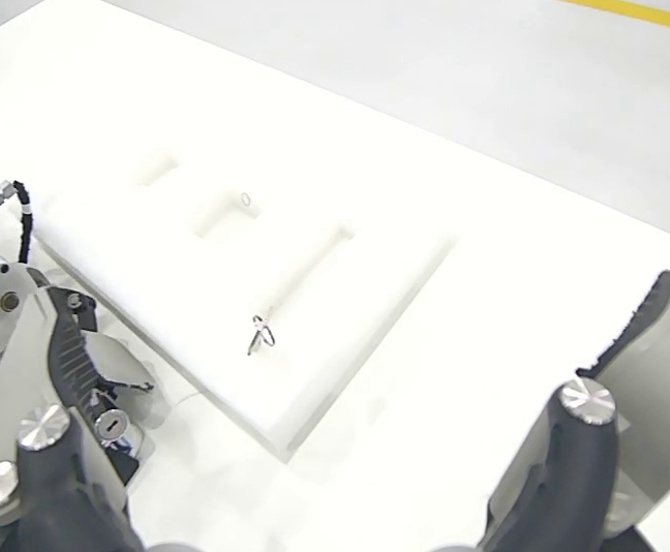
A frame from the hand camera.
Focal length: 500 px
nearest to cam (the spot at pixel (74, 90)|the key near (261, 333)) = key near (261, 333)
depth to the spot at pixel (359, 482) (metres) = 0.29
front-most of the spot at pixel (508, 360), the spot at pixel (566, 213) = spot at pixel (508, 360)
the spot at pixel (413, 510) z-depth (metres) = 0.28
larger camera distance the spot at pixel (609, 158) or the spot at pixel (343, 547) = spot at pixel (609, 158)
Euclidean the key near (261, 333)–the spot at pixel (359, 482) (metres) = 0.10
